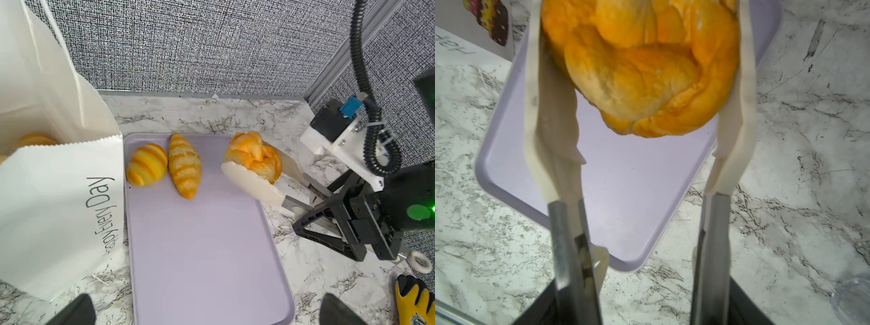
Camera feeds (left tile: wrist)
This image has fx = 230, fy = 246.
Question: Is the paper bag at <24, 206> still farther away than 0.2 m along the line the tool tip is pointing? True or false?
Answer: false

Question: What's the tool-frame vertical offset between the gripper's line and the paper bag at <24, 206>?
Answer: up 0.003 m

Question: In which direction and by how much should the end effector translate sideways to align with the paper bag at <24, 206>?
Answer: left 0.115 m

